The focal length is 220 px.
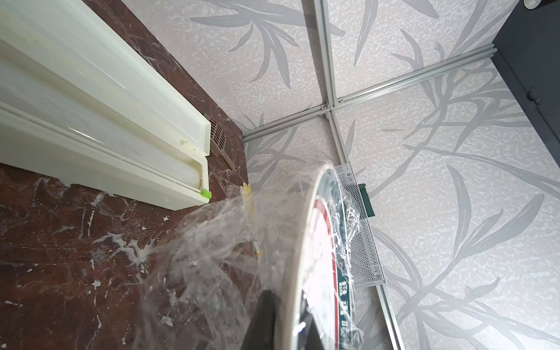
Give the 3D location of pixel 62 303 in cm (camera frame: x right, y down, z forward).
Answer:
(-23.5, 13.1, 23.8)

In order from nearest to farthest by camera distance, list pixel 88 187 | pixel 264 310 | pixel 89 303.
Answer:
pixel 264 310, pixel 89 303, pixel 88 187

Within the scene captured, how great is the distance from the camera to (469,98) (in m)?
0.75

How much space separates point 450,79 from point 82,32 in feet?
3.34

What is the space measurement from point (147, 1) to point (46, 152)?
414mm

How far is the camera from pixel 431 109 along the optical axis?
781 mm

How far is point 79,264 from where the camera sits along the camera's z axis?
0.26 metres

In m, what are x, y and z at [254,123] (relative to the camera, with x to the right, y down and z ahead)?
(-0.104, -0.201, 0.914)

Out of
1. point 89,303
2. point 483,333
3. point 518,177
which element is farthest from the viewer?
point 518,177

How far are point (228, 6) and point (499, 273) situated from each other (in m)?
0.97

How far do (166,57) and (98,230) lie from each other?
416 mm

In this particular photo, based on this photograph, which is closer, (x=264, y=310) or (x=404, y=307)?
(x=264, y=310)

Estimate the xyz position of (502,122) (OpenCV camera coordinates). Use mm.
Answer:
(726, -160, 703)

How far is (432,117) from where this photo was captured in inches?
30.47

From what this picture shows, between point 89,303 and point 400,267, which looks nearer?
point 89,303

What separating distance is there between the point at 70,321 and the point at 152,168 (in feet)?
0.59

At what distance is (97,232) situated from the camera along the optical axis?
0.29 meters

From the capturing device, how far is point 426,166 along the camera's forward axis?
73.6 cm

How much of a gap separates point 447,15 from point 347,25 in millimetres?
314

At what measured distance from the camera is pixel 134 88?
0.31 meters

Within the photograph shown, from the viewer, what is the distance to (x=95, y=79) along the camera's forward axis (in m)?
0.26

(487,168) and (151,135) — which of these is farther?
(487,168)

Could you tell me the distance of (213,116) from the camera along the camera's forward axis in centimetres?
70.3
